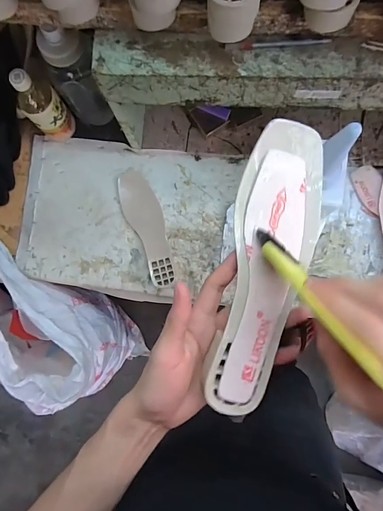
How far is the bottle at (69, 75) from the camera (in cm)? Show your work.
Endpoints: (60, 27), (88, 124)
Real span ≈ 18.5 cm
Span in pixels = sqrt((88 - 60)^2 + (124 - 27)^2) = 101 px
Focal length ≈ 340 px
Distance = focal length * real span / span in pixels = 340 * 18.5 / 101 = 62.3 cm
